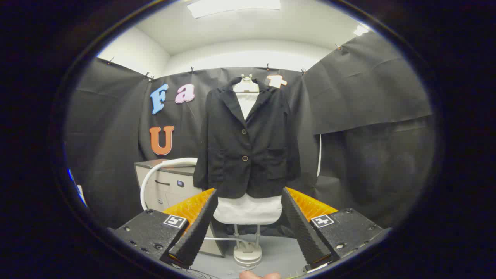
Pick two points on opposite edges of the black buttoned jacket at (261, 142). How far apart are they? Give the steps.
True size ≈ 45.2 cm
Opposite edges: (200, 132), (298, 148)
Size in pixels = √((298 − 200)² + (148 − 132)²) = 99 px
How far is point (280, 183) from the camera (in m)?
0.504
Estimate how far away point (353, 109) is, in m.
0.529
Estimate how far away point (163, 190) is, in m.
0.512
